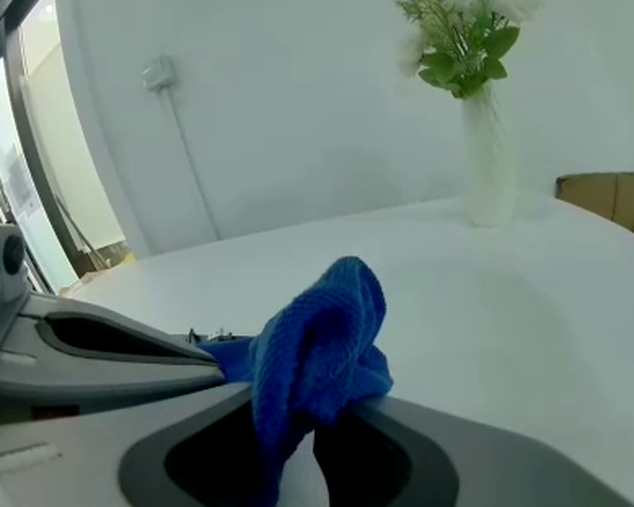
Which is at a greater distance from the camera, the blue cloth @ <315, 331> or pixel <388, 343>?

In this photo, of the blue cloth @ <315, 331> and pixel <388, 343>, the more distant one is pixel <388, 343>.

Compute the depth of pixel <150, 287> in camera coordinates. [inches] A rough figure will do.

The camera is separated from pixel <150, 287> by 16in.

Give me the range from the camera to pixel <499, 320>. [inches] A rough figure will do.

From the lens, pixel <499, 320> is about 7in away.

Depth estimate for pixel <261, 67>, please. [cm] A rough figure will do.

The camera is separated from pixel <261, 67> by 52cm.

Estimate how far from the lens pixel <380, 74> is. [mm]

In camera coordinates, pixel <380, 74> has a depth of 508mm.

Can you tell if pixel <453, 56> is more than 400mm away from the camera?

No

